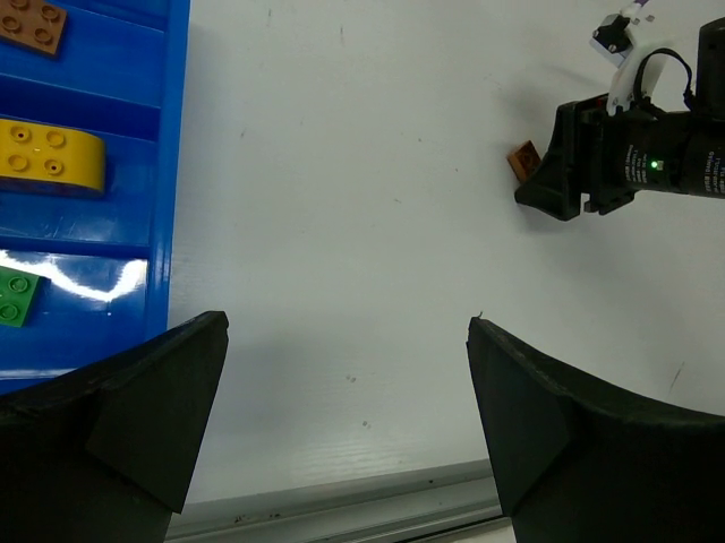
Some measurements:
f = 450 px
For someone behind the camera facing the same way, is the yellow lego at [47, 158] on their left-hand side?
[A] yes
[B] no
[A]
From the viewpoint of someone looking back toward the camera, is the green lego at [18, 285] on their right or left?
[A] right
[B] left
[A]
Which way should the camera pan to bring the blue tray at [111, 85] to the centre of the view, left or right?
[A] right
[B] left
[B]
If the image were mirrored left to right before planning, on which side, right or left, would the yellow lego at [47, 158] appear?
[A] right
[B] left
[A]
